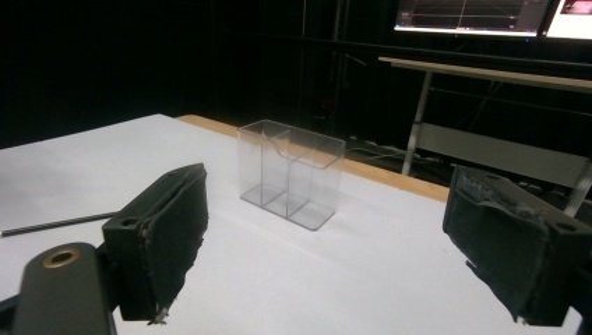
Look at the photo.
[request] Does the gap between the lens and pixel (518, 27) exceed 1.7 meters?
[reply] No
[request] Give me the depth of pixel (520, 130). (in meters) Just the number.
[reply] 1.61
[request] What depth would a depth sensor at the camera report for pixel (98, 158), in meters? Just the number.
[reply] 0.51
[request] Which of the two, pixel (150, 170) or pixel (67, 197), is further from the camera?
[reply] pixel (150, 170)
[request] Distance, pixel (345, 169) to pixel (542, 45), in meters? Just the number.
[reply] 1.32
